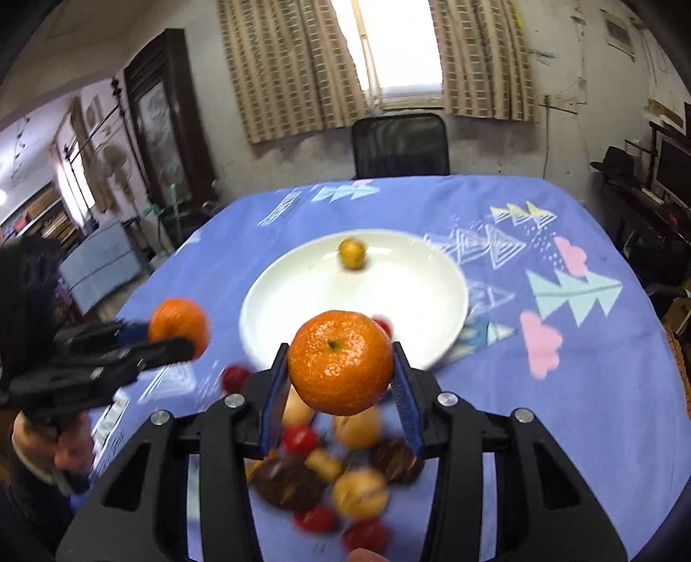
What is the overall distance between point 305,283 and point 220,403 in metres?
0.293

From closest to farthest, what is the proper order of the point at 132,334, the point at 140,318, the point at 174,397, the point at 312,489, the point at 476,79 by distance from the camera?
1. the point at 312,489
2. the point at 132,334
3. the point at 174,397
4. the point at 140,318
5. the point at 476,79

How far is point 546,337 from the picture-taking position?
21.5cm

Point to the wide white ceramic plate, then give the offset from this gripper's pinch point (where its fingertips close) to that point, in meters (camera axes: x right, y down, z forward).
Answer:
(414,298), offset (0.082, -0.018, 0.172)

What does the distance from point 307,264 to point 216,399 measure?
221 millimetres

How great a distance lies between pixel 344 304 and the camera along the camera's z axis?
318 mm

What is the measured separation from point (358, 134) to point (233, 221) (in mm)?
758

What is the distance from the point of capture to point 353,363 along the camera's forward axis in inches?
3.85

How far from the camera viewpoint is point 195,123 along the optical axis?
48.83 inches

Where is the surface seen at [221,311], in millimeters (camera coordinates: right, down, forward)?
(-175, 41, 355)

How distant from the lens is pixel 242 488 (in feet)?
0.149

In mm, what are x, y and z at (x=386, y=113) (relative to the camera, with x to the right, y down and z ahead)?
(218, -833, 1110)

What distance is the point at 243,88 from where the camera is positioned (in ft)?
3.605

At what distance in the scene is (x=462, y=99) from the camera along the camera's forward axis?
2.918ft

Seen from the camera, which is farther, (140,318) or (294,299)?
(140,318)

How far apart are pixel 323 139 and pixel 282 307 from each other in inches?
49.14

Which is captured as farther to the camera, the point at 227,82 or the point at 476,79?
the point at 227,82

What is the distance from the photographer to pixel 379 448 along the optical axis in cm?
16.7
